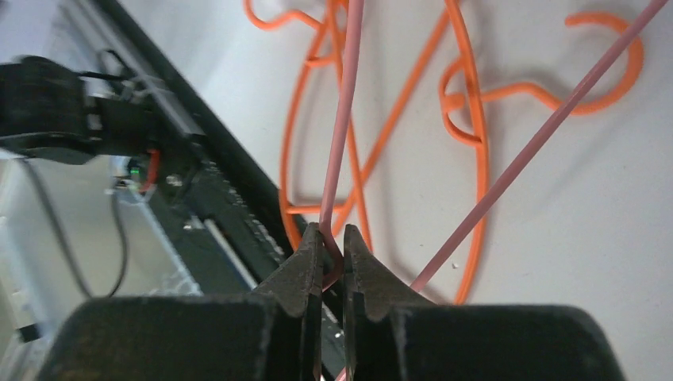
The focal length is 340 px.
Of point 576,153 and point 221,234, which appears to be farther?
point 221,234

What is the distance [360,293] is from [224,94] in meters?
0.335

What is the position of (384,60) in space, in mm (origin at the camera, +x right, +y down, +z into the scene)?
(36, -104, 273)

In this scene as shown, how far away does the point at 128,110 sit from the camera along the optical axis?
0.371 meters

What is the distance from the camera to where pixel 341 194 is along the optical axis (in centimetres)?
29.6

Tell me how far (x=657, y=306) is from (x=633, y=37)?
0.510 feet

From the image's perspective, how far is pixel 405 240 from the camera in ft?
0.880

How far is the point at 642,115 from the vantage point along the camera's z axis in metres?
0.195

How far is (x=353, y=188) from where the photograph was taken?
0.930 feet

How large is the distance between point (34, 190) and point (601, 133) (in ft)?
2.615

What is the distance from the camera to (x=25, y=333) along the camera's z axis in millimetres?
588

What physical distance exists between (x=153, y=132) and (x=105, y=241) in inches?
7.80

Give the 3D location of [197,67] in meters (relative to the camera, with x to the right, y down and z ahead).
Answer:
(-0.159, -0.138, 0.381)

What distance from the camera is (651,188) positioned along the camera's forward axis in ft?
0.637

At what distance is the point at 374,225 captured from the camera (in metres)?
0.280

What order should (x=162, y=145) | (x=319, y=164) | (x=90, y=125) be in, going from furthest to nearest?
1. (x=162, y=145)
2. (x=90, y=125)
3. (x=319, y=164)

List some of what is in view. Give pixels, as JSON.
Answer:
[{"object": "pale pink hanger", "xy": [340, 119]}]

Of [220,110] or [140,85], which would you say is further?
[140,85]
